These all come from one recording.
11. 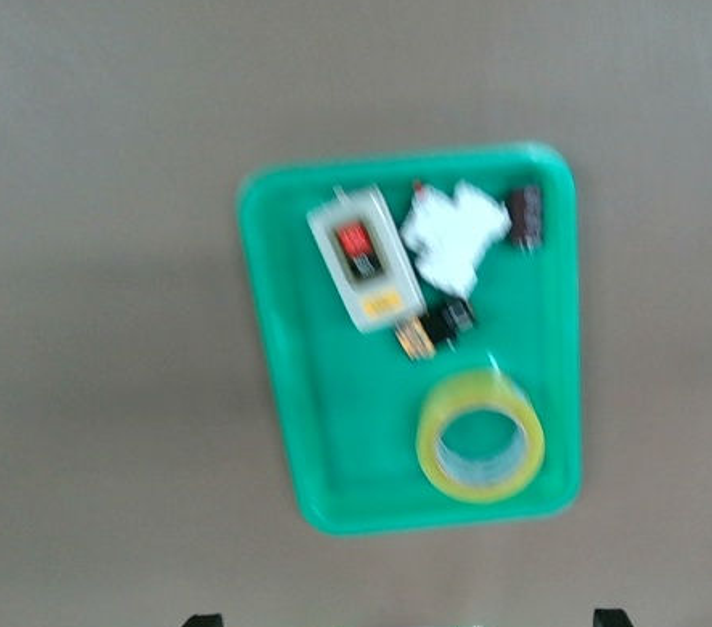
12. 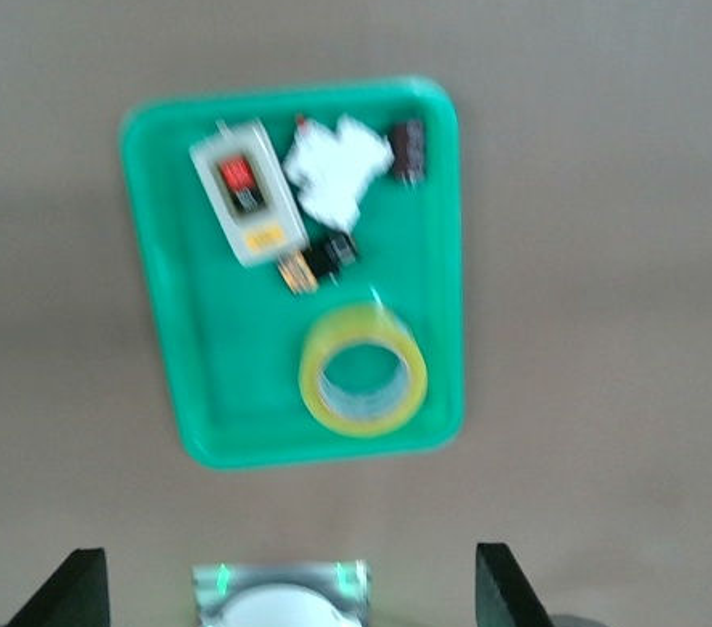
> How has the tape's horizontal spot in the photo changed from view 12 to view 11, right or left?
right
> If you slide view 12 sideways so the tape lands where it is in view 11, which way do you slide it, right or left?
right
